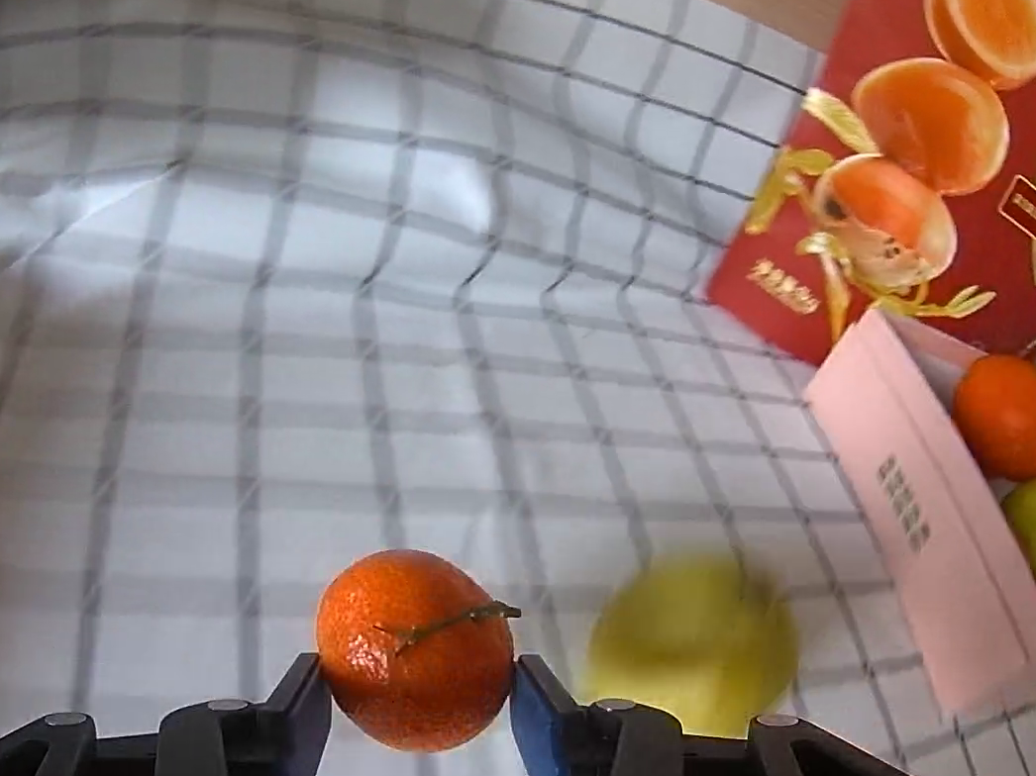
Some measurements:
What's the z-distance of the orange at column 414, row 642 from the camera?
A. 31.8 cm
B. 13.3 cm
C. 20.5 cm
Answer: B.
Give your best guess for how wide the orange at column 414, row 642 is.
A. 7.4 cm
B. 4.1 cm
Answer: B.
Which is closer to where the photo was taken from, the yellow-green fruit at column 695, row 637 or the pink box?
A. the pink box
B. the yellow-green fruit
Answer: B.
